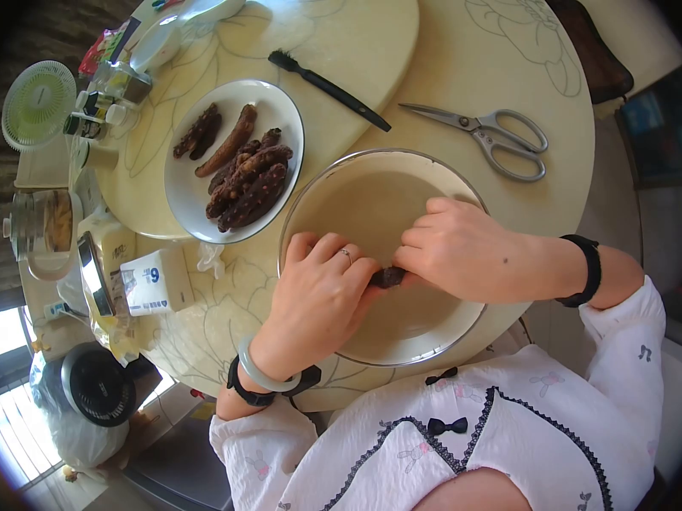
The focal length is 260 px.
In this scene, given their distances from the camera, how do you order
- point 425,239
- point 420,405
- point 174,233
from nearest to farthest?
point 425,239
point 420,405
point 174,233

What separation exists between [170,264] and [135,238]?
0.467 feet

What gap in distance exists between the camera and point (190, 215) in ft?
0.870

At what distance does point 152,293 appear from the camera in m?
0.309

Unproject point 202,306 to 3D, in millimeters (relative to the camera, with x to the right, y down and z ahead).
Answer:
(-214, 80, 360)

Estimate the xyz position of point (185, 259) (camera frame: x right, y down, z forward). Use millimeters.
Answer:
(-243, 8, 357)

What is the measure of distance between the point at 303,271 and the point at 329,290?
1.26 inches

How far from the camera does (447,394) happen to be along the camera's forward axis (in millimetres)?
235

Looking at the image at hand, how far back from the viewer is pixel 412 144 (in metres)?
0.290

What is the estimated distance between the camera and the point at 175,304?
31.8 centimetres

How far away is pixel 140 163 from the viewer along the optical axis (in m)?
0.311

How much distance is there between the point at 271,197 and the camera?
9.99 inches

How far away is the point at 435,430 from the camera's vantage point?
20.1 centimetres

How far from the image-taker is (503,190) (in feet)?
0.908

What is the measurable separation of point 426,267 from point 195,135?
11.41 inches

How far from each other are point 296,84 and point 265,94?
0.135 ft

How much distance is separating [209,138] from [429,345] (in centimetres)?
34.3

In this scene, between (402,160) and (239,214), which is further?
(239,214)

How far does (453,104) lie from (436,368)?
0.347 m

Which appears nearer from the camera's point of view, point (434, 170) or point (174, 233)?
point (434, 170)

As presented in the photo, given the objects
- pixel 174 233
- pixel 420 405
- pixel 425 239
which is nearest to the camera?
pixel 425 239

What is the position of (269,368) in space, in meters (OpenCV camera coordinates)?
(-0.065, 0.102, 0.214)
